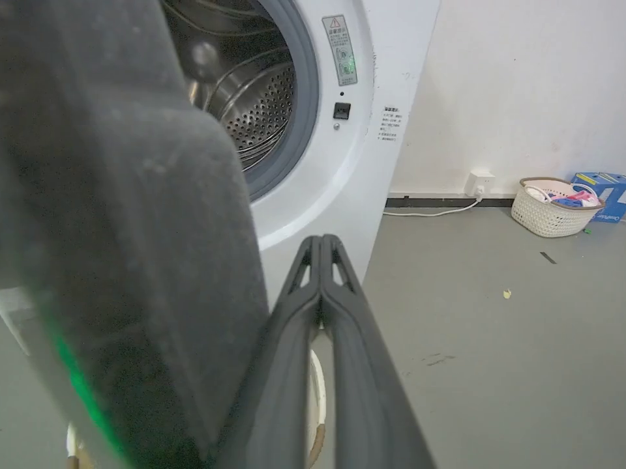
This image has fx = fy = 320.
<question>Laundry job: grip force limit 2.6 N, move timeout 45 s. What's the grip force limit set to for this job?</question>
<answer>2.6 N</answer>
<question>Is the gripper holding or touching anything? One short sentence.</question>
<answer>No, there's nothing visible between the fingertips.</answer>
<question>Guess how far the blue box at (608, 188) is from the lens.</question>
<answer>It's 116.7 centimeters away.</answer>
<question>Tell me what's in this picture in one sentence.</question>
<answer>A wrist camera view of a gripper in front of a white front-loading washing machine on a grey floor, with a basket and a blue box by the wall at right.</answer>
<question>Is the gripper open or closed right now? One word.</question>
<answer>Closed</answer>
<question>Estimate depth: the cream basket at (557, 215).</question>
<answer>Around 107.6 centimeters.</answer>
